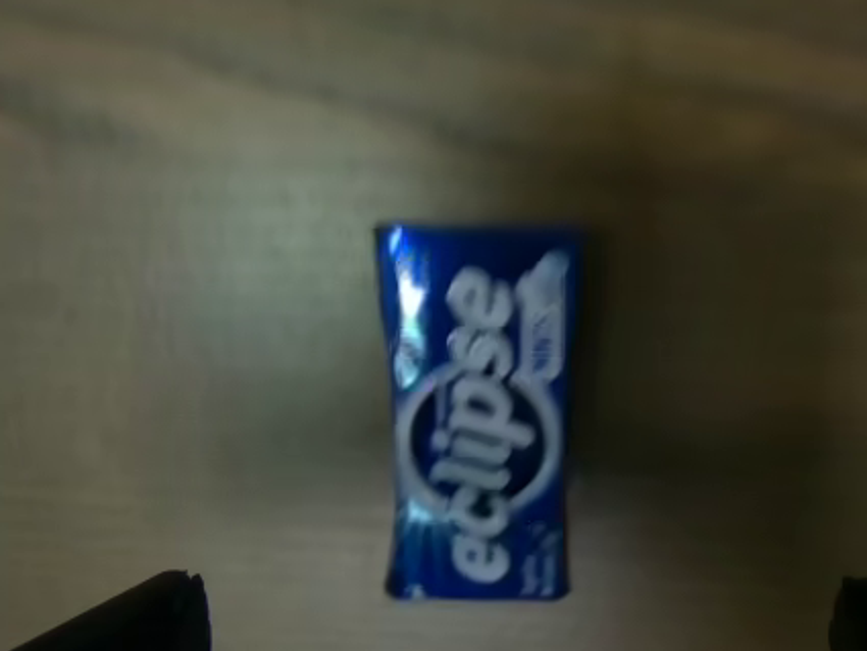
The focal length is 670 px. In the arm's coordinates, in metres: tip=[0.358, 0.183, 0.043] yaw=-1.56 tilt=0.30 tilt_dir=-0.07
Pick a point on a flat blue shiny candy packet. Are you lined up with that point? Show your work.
Flat blue shiny candy packet: pixel (474, 415)
Going straight down, the gripper lands at: (526, 494)
Error right in the image ~ -0.010 m
Error up in the image ~ 0.016 m
Image right, in the arm's axes = (cos(yaw), sin(yaw)) = (cos(-1.56), sin(-1.56)) = (0.011, -1.000)
Image up, in the arm's axes = (-sin(yaw), cos(yaw)) = (1.000, 0.011)
Move = error right * image right + error up * image up = -0.010 * (0.011, -1.000) + 0.016 * (1.000, 0.011) = (0.016, 0.010) m
Goal = tip + move = (0.358, 0.183) + (0.016, 0.010) = (0.374, 0.193) m
Length of the move = sqrt(0.016**2 + 0.010**2) = 0.019 m
Lined up (within 0.02 m)? 0.019 < 0.02, so yes
